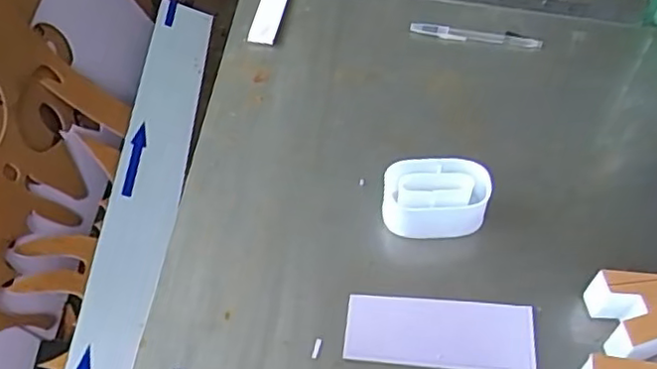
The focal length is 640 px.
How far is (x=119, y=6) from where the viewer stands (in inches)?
66.94

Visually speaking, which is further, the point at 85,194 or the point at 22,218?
the point at 85,194

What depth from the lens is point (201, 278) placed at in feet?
1.722

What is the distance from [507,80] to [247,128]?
266 mm

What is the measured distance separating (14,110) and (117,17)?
49.0 cm

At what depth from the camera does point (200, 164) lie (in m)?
0.603

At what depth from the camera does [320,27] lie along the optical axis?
2.334 feet

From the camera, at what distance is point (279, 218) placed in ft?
1.870

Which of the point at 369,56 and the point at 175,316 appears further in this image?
the point at 369,56

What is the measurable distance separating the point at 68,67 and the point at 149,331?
111.9cm

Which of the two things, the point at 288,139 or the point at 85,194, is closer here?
the point at 288,139

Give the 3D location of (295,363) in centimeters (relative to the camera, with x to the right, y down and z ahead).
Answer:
(-2.4, 13.2, 47.3)

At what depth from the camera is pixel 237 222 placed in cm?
57.0

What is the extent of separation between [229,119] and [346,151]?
0.121 meters

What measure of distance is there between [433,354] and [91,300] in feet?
3.305

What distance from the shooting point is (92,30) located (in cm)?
166.4

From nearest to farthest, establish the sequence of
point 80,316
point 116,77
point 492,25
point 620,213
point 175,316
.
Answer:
point 175,316 → point 620,213 → point 492,25 → point 80,316 → point 116,77

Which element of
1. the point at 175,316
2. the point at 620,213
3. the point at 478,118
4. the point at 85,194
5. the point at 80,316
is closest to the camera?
the point at 175,316

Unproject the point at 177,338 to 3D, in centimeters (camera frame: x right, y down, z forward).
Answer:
(-11.5, 11.7, 48.7)

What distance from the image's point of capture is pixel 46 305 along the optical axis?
1.252 meters

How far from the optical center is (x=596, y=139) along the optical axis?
610mm

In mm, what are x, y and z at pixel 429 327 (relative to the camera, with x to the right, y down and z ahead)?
(76, 108, 486)

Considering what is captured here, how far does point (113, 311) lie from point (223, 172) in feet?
2.830
